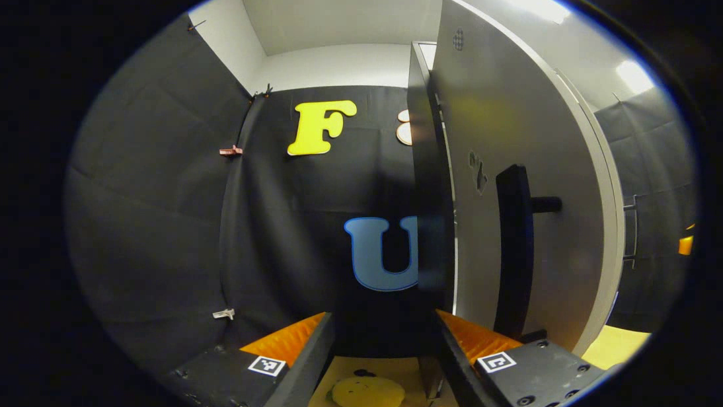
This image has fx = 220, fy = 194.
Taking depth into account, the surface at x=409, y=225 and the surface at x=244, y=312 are 77.9cm apart.
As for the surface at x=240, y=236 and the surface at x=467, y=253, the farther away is the surface at x=240, y=236.
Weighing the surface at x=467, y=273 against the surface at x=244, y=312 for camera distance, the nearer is the surface at x=467, y=273.
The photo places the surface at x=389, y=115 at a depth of 87.9cm.
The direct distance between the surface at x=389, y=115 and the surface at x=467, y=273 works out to 84.3cm.
